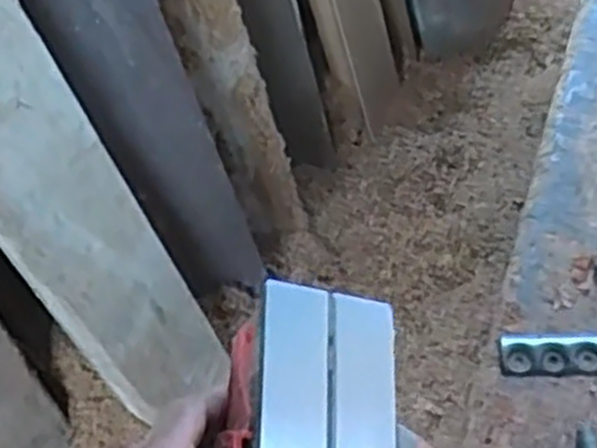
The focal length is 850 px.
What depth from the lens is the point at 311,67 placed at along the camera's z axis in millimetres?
1203

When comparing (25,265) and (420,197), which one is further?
(420,197)

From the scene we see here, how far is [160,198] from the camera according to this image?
0.959 m

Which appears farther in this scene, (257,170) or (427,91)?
(427,91)

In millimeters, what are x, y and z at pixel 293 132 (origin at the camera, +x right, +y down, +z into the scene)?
(-8, -131, 1216)

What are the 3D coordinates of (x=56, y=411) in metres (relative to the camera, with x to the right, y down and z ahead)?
(-0.261, 0.202, 0.927)

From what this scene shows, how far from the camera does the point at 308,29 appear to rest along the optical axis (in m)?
1.199

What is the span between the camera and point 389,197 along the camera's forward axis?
1251mm

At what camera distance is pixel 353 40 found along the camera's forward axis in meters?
1.286

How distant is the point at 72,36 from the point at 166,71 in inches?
4.26

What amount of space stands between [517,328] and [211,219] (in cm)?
44.7

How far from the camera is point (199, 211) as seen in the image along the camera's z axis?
0.997 m

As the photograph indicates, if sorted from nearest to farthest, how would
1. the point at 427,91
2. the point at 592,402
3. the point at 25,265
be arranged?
the point at 592,402 → the point at 25,265 → the point at 427,91

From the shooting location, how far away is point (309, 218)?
1216 mm

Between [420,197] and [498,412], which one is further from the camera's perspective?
[420,197]

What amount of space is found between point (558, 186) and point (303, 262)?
503mm

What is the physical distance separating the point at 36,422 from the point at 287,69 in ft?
1.850

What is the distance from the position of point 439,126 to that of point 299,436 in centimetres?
101.5

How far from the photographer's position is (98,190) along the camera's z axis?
2.706 ft

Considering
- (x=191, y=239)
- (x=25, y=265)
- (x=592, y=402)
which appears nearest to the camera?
(x=592, y=402)

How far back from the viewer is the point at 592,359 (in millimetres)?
647

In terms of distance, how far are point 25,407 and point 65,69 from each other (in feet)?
1.146

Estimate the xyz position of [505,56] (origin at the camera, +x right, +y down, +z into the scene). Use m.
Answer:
(0.356, -0.290, 1.464)
